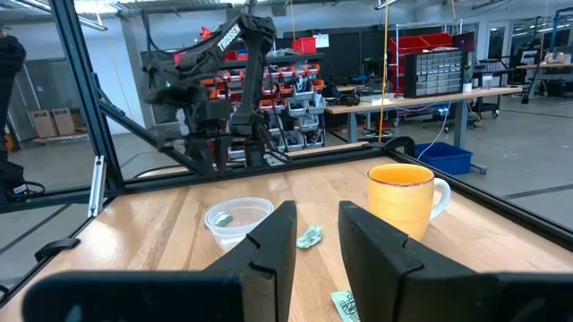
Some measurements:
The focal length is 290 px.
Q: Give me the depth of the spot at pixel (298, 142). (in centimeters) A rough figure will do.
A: ~255 centimeters
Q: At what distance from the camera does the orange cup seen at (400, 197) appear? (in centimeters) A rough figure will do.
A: ~37 centimeters
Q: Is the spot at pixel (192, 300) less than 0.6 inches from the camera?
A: No
